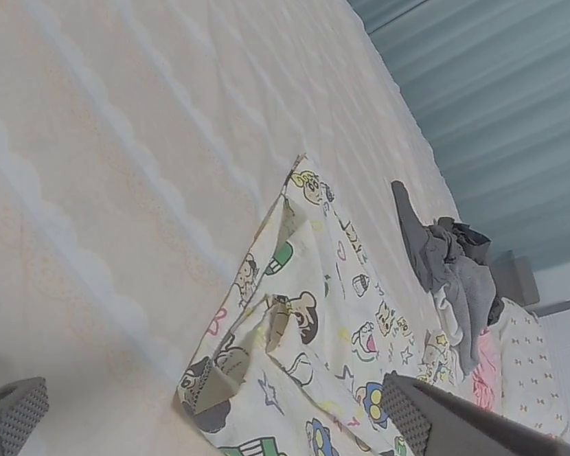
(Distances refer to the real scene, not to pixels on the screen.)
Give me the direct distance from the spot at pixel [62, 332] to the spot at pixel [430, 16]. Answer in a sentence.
Measured in 3D, the distance from the spot at pixel [62, 332] to the spot at pixel [430, 16] is 168cm.

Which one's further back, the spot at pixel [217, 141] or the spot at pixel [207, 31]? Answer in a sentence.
Out of the spot at pixel [217, 141] and the spot at pixel [207, 31], the one further from the camera is the spot at pixel [207, 31].

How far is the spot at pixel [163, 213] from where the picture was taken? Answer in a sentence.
Looking through the camera, the spot at pixel [163, 213] is about 21cm away.

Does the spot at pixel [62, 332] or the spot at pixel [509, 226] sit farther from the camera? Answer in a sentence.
For the spot at pixel [62, 332] versus the spot at pixel [509, 226], the deeper object is the spot at pixel [509, 226].

